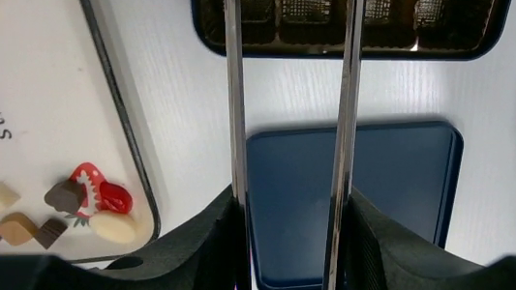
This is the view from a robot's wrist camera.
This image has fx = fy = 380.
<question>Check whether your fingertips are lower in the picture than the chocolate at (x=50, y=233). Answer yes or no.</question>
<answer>no</answer>
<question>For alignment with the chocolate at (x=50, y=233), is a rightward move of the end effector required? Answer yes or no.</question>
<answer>no</answer>
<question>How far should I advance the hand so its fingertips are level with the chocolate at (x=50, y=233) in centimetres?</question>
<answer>roughly 6.8 cm</answer>
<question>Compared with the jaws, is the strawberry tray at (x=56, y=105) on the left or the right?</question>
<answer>left</answer>
